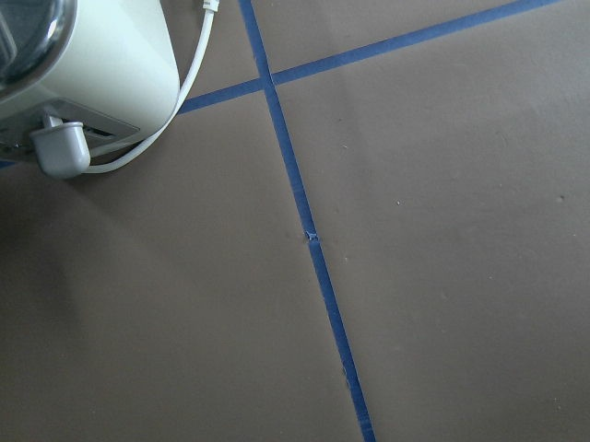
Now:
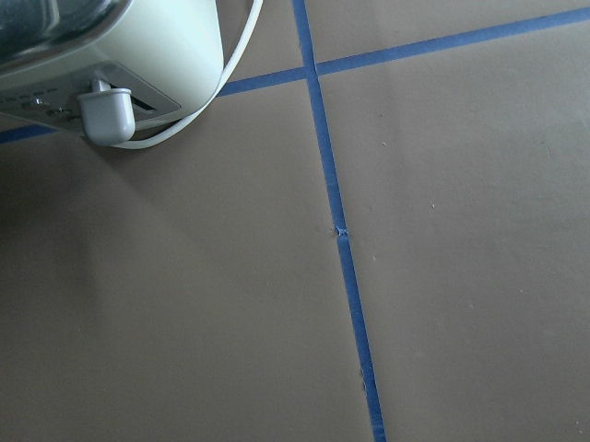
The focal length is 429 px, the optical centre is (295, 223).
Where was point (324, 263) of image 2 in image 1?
[298, 268]
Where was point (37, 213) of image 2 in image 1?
[10, 244]
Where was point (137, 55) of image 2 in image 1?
[85, 88]
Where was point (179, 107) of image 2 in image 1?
[137, 130]
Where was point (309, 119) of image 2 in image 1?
[270, 129]
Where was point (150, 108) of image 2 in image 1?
[108, 134]
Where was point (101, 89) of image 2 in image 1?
[52, 125]
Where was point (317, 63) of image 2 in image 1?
[273, 74]
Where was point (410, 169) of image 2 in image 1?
[373, 170]
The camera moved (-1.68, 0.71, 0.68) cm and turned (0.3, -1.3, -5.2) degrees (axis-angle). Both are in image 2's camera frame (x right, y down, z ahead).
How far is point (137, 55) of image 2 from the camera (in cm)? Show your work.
In image 1: (85, 88)
Lens distortion: small
With the camera's turn undone = (85, 88) rotated by (-0.3, 1.3, 5.2) degrees = (110, 74)
Parallax in x = 110 - 137 = -27 px
Pixels from centre = 110 - 295 = -185 px
Depth = (focal length * move right - pixels from centre * move ahead) / parallax = (429 * (-1.68) - (-185) * 0.68) / (-27) = (-720.72 - (-125.8)) / (-27) = -594.92 / (-27) = 22.0 cm
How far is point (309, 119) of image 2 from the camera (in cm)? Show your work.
In image 1: (270, 129)
Lens distortion: small
With the camera's turn undone = (270, 129) rotated by (-0.3, 1.3, 5.2) degrees = (288, 130)
Parallax in x = 288 - 309 = -21 px
Pixels from centre = 288 - 295 = -7 px
Depth = (focal length * move right - pixels from centre * move ahead) / parallax = (429 * (-1.68) - (-7) * 0.68) / (-21) = (-720.72 - (-4.76)) / (-21) = -715.96 / (-21) = 34.1 cm
